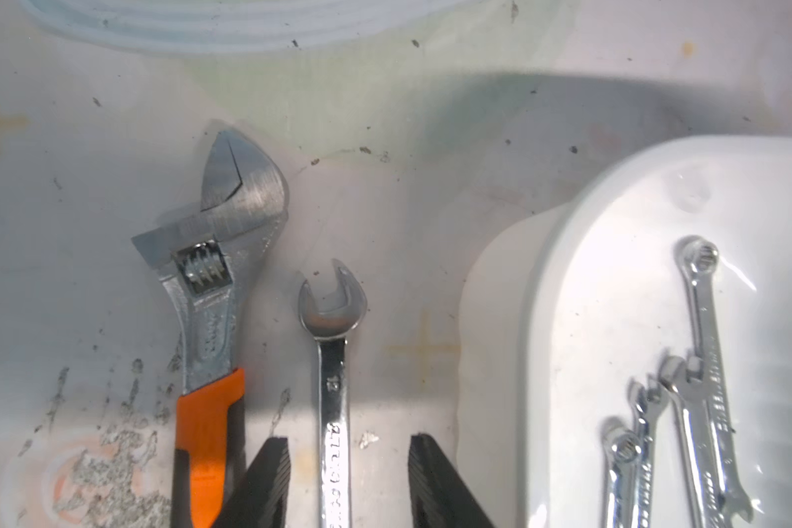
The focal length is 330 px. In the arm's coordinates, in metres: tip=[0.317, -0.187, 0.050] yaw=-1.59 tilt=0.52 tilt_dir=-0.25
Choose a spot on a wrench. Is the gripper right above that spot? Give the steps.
Wrench: at (333, 397)
Spot straight below the gripper: (337, 390)
Offset right in the image ≈ -0.001 m
Offset up in the image ≈ -0.002 m
Image right, in the arm's axes = (cos(yaw), sin(yaw)) = (cos(-1.59), sin(-1.59)) = (-0.019, -1.000)
Image up, in the arm's axes = (-sin(yaw), cos(yaw)) = (1.000, -0.019)
Move = offset right · image right + offset up · image up = -0.001 · (-0.019, -1.000) + (-0.002) · (1.000, -0.019) = (-0.002, 0.001) m
New position = tip + move = (0.317, -0.187) + (-0.002, 0.001) = (0.315, -0.186) m
Length of the move = √((-0.002)² + 0.001²) = 0.002 m
Lined up (within 0.02 m)? 0.002 < 0.02, so yes
